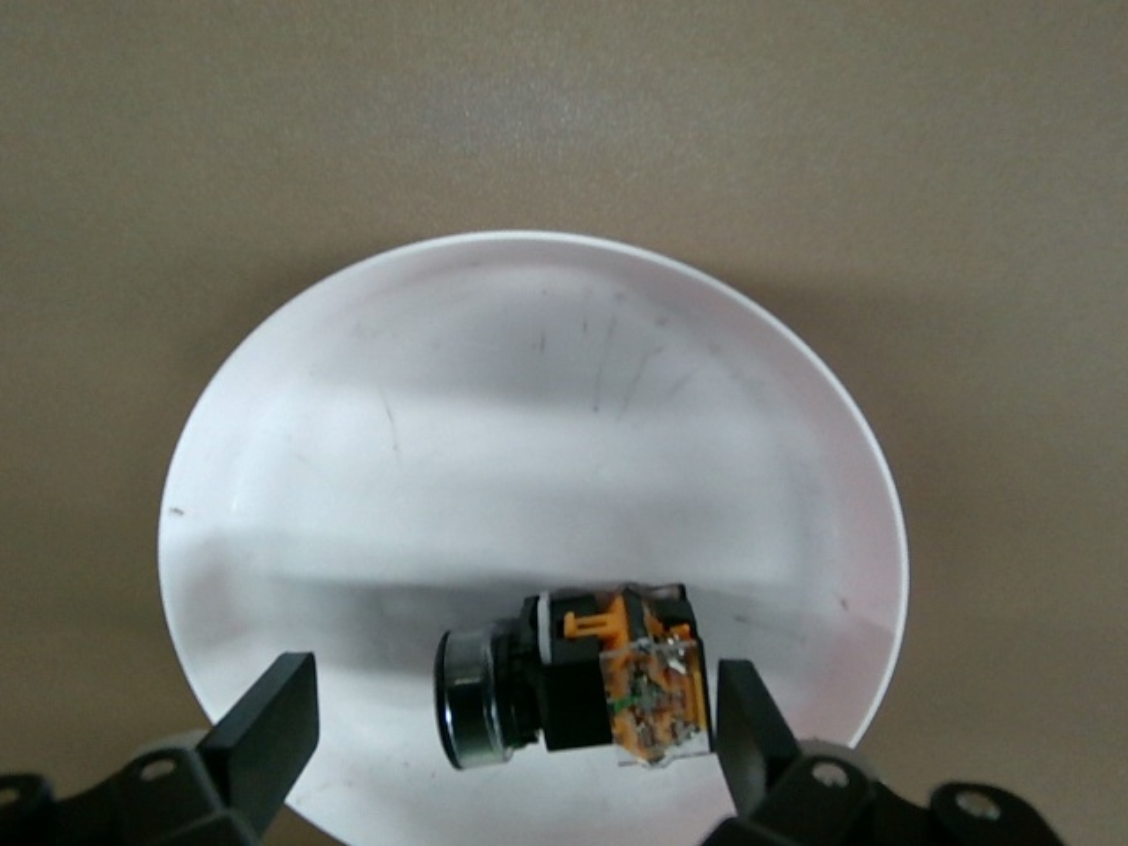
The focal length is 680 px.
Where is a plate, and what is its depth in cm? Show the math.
Position in the image: (483, 422)
Opposite edges: (159, 539), (905, 539)
Apparent span = 905 - 159 = 746 px
Physical span ≈ 17.9 cm
Distance = focal length × physical span / apparent span = 680 × 17.9 / 746 = 16.3 cm
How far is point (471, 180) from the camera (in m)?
0.15
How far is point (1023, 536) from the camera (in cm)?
17.5
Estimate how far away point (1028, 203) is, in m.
0.15
